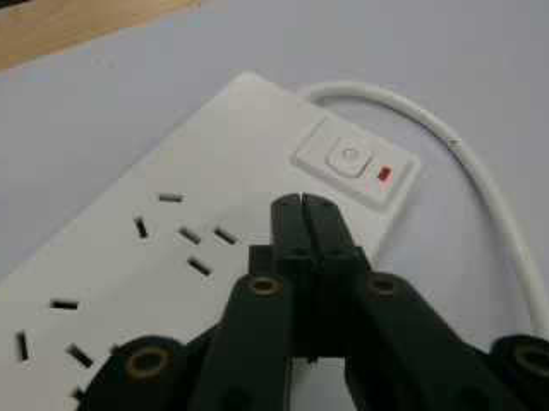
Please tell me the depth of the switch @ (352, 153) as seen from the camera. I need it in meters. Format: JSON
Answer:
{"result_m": 0.136}
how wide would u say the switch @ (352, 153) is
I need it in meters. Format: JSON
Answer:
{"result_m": 0.013}
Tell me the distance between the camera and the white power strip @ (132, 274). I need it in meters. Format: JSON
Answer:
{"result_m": 0.109}
